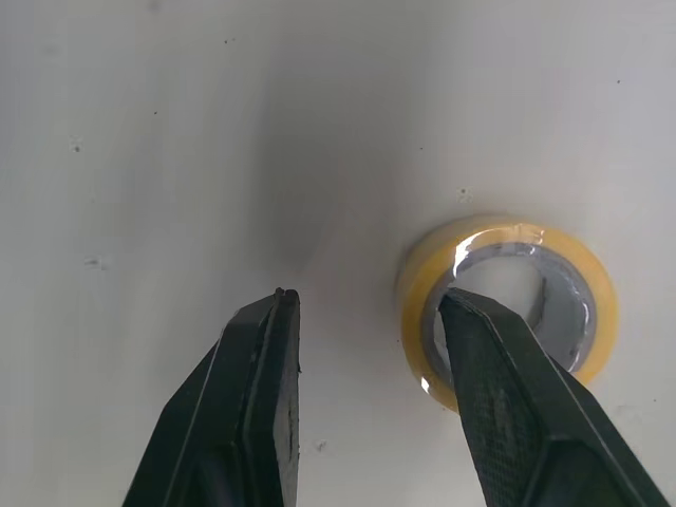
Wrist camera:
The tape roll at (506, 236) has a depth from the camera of 9 cm.
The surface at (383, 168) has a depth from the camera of 10 cm.
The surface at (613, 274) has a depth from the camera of 10 cm.
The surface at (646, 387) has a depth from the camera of 10 cm.
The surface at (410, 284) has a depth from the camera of 9 cm.
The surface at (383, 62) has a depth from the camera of 9 cm.
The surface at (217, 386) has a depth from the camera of 6 cm.
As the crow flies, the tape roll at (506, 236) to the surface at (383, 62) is 5 cm.
